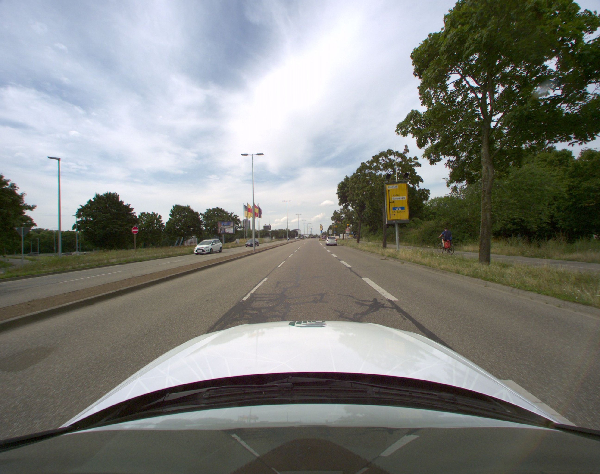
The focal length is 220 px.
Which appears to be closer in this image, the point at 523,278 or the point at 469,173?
the point at 523,278

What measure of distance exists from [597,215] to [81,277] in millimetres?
44259

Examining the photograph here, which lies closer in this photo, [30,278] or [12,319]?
[12,319]

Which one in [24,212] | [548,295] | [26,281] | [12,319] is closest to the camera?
[12,319]

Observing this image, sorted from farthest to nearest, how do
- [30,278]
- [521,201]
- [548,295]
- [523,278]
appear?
[521,201] > [30,278] > [523,278] > [548,295]

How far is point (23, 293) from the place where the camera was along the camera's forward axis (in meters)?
7.46

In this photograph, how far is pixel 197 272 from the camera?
10.3 m

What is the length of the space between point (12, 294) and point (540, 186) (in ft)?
108

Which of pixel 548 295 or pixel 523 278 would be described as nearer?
pixel 548 295

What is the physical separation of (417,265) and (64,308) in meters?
12.5

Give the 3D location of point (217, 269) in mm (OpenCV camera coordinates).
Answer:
(-4339, 1666, 11202)

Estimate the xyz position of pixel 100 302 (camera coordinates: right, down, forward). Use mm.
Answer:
(-5024, 1625, 5529)

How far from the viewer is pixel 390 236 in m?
36.2

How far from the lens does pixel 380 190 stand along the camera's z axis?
796 inches

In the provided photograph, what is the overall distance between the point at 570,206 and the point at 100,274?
3970 centimetres

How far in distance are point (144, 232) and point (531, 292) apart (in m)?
80.4

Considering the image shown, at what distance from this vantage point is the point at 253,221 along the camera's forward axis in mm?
23752

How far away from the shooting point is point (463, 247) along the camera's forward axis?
1841cm

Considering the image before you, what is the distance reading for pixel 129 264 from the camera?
17.0 m

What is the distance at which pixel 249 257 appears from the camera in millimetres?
17441

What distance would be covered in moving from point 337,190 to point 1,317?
102 feet

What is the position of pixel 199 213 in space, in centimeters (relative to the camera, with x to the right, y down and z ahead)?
(-3514, -723, 7525)

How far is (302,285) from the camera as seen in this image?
721cm
